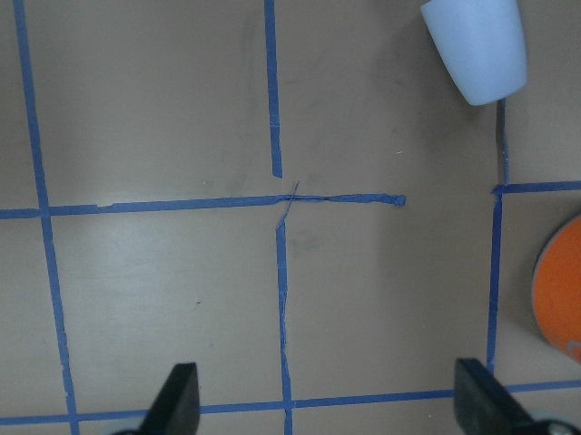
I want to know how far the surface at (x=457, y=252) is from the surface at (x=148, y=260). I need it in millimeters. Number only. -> 334
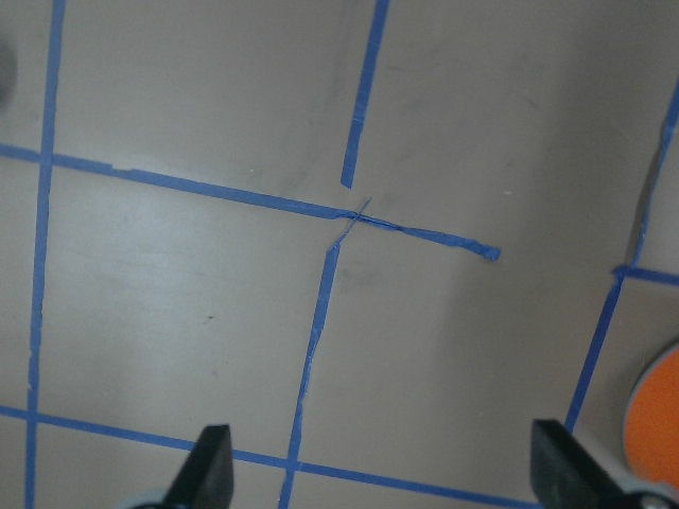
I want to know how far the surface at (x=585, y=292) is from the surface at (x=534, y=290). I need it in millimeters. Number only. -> 42
